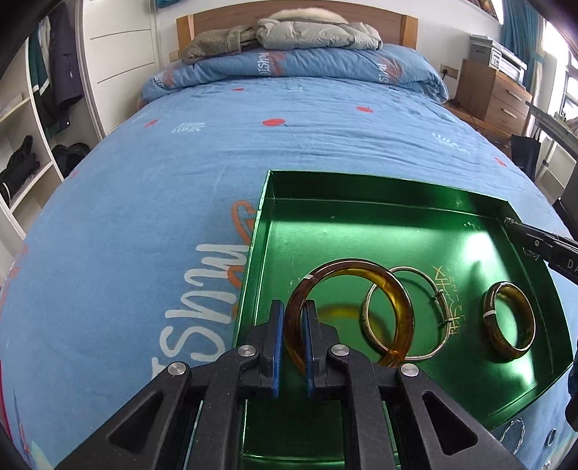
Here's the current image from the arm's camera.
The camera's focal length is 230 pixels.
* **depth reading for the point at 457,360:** 108 mm
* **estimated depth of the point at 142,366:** 113 mm
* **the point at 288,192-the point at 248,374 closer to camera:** the point at 248,374
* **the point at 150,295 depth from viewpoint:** 152 mm
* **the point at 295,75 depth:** 813 mm
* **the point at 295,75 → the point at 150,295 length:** 1007 mm
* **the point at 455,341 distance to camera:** 118 mm
